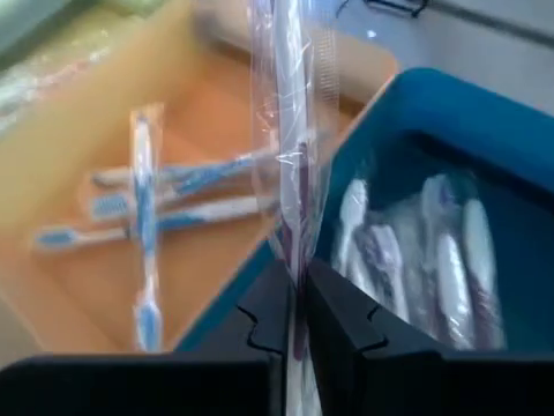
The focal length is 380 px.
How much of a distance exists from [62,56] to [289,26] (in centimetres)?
35.0

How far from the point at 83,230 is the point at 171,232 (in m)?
0.06

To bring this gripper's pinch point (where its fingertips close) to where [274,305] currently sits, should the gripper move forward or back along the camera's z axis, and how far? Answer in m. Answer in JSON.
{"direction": "back", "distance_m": 0.035}

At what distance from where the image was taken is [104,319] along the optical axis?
24.5 centimetres

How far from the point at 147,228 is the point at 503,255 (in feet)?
0.74

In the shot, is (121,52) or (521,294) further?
(121,52)

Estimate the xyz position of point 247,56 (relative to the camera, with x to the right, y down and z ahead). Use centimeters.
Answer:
(-2.6, -13.3, 32.6)

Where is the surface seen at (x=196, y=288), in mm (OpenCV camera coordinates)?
(-53, 53, 246)

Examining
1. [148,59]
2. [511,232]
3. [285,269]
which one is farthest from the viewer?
[148,59]

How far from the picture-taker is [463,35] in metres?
1.48

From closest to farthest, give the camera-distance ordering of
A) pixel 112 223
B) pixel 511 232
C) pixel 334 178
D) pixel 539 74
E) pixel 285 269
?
1. pixel 285 269
2. pixel 334 178
3. pixel 511 232
4. pixel 112 223
5. pixel 539 74

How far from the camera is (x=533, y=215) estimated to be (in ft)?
0.80

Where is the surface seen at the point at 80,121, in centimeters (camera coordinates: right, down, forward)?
(-14.8, -6.5, 27.5)

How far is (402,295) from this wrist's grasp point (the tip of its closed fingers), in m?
0.13

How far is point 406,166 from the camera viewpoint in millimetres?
266

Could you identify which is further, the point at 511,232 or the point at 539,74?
the point at 539,74

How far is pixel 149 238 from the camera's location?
0.804ft

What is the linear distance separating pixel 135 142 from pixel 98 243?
7.9cm

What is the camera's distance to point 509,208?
0.810 ft

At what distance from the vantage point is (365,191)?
0.23m

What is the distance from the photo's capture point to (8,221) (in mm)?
258

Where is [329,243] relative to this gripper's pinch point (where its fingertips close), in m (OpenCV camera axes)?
(0.026, 0.004, 0.128)

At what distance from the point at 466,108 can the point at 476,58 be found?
1.44 metres

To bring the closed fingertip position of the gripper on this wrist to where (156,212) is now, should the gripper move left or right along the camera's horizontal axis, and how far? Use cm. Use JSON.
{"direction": "left", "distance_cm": 8.8}

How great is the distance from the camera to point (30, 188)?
0.26 metres

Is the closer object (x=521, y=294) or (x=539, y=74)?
(x=521, y=294)

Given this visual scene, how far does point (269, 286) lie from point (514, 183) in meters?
0.23
